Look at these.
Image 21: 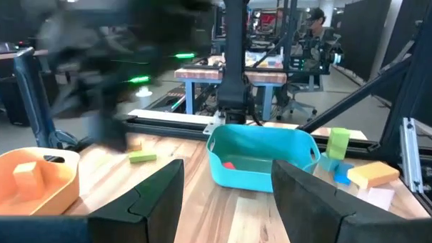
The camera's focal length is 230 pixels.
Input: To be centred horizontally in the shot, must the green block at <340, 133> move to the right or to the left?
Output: left
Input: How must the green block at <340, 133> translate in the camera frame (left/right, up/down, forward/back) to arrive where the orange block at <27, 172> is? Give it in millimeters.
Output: left by 581, then down by 65, then back by 79
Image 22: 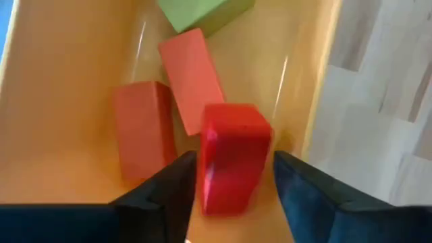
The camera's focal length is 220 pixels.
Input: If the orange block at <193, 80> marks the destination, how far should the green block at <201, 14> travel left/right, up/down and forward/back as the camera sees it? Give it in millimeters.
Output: left by 5, then down by 40, then back by 1
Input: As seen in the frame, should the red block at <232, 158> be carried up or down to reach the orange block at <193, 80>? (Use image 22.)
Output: up
